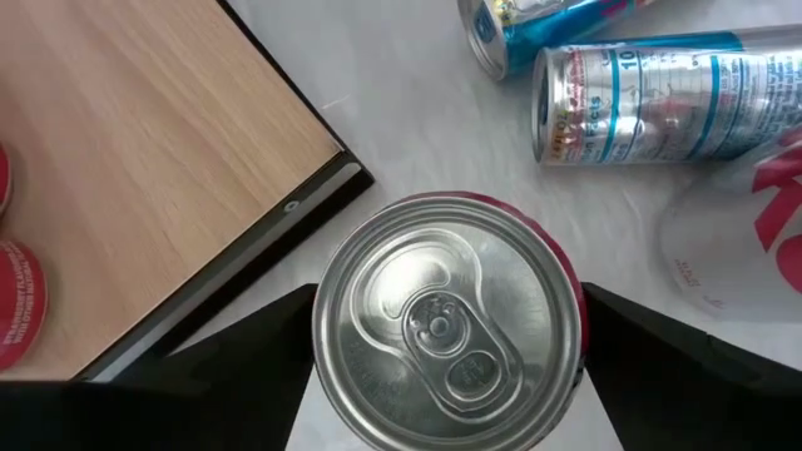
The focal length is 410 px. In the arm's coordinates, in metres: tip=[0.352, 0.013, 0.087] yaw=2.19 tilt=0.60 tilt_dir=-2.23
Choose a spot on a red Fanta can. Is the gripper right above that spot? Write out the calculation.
Red Fanta can: at (446, 318)
Going straight down, the gripper lands at: (442, 300)
Error right in the image ≈ 0.004 m
Error up in the image ≈ -0.005 m
Image right, in the arm's axes = (cos(yaw), sin(yaw)) = (cos(2.19), sin(2.19)) = (-0.580, 0.814)
Image up, in the arm's axes = (-sin(yaw), cos(yaw)) = (-0.814, -0.580)
Move = error right × image right + error up × image up = 0.004 × (-0.580, 0.814) + (-0.005) × (-0.814, -0.580) = (0.002, 0.006) m
New position = tip + move = (0.352, 0.013) + (0.002, 0.006) = (0.354, 0.019) m
Distance to move = √(0.002² + 0.006²) = 0.006 m
Lined up (within 0.02 m)? 0.006 < 0.02, so yes
